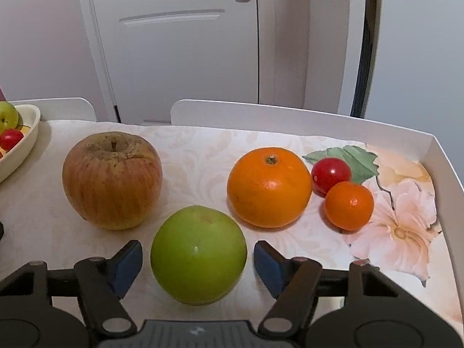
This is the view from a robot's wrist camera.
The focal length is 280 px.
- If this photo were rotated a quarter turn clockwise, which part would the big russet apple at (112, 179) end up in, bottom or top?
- Top.
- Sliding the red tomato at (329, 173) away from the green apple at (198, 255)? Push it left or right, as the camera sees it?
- Right.
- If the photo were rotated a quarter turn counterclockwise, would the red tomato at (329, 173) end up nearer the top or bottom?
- Top.
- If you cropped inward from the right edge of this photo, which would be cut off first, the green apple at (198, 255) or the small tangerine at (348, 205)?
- The small tangerine.
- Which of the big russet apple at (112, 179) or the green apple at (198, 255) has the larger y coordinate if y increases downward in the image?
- The green apple.
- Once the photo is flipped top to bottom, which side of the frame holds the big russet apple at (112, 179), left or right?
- Left.
